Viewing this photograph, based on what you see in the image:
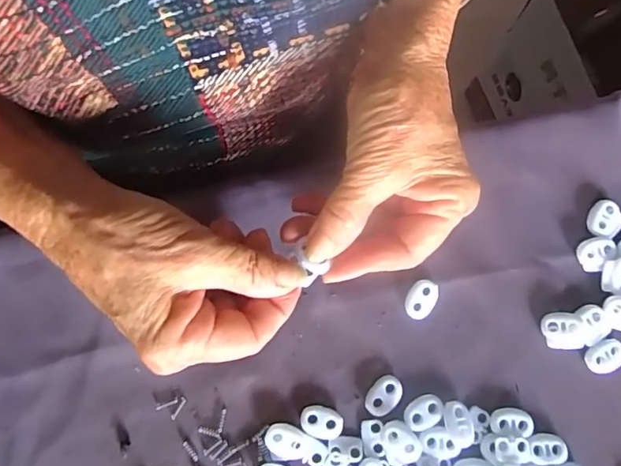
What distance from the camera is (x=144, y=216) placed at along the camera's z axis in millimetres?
210

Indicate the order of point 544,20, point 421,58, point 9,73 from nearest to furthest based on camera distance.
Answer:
point 9,73 < point 421,58 < point 544,20

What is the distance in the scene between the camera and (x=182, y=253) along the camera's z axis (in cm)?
20.8

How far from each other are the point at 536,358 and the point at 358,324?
0.334ft

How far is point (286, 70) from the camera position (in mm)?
262

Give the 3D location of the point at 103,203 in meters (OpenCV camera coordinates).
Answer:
(-0.089, -0.013, 0.213)

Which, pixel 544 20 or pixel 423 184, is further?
pixel 544 20

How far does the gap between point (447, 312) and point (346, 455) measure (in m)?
0.095

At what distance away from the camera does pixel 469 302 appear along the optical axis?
289 millimetres

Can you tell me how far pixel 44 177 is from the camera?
216 mm

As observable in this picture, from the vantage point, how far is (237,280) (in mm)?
225

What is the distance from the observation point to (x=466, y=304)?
11.37 inches

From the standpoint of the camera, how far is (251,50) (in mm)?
245

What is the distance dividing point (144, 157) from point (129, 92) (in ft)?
0.231

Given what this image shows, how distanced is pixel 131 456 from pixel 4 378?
0.084 meters

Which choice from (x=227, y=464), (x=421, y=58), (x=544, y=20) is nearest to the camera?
(x=421, y=58)

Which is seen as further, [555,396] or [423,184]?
[555,396]

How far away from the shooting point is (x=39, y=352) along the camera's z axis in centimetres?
28.0

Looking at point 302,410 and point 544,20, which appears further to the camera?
point 544,20

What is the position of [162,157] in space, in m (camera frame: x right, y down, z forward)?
(-0.093, -0.047, 0.309)

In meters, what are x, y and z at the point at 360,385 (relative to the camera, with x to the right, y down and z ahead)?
(0.028, 0.084, 0.281)

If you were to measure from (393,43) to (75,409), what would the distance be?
0.829ft
